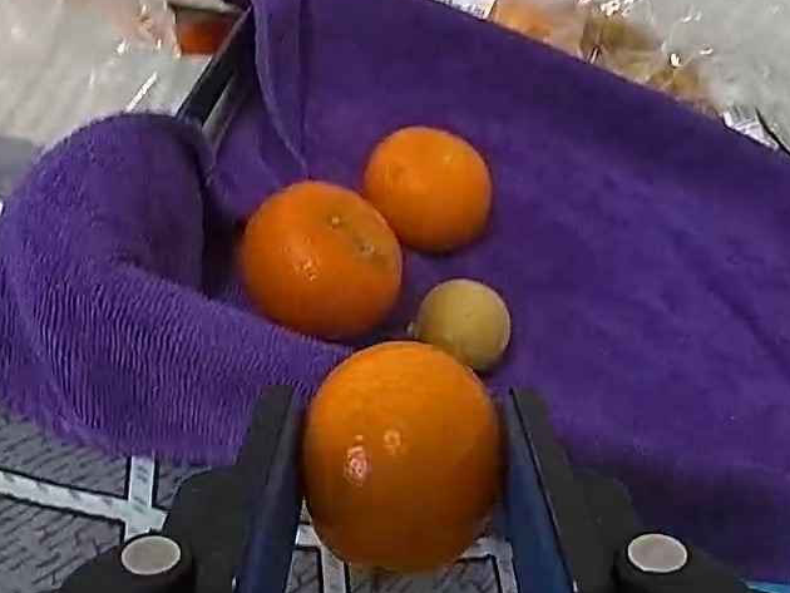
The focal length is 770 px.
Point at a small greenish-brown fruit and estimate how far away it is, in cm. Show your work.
Position in the image: (464, 317)
Edge pixels: (425, 297), (509, 343)
Size in pixels = sqrt((509 - 425)**2 + (343 - 297)**2) = 96 px
Actual size ~ 2.5 cm
Distance = focal length * actual size / size in pixels = 770 * 2.5 / 96 = 20.1 cm
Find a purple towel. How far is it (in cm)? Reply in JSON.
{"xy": [660, 255], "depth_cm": 28.8}
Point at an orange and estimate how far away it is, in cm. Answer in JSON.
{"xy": [401, 453], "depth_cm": 10.0}
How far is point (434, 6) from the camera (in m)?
0.312
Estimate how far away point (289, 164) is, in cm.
23.0
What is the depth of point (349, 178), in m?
0.251
